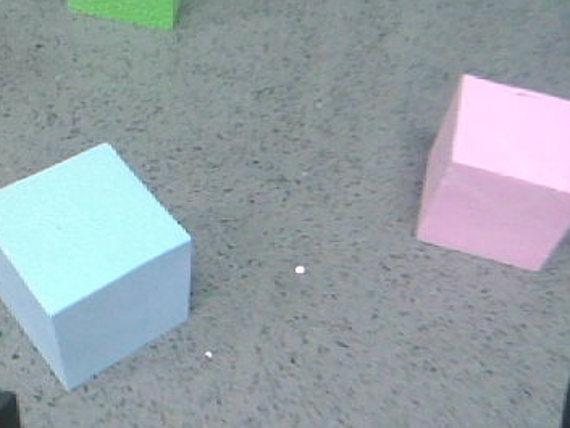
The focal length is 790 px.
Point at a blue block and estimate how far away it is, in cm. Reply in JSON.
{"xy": [88, 259], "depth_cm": 28.9}
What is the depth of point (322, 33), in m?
0.475
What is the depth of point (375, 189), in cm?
40.9
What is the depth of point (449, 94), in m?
0.458
